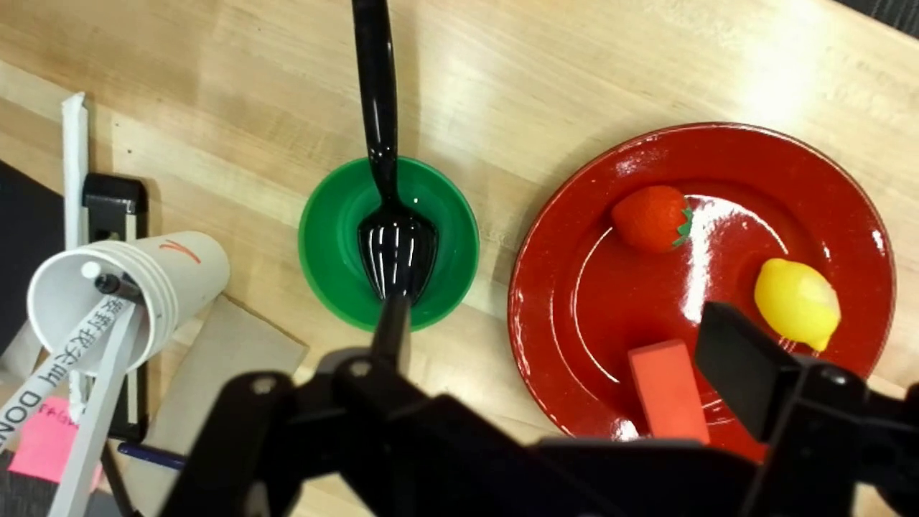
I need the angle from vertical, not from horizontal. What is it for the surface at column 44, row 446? 88°
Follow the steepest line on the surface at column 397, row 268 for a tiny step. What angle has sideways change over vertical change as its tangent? 79°
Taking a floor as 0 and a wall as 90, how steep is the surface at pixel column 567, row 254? 19°
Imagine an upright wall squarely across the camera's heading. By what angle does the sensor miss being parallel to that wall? 75°
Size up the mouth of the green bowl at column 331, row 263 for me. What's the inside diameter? 0.112 m
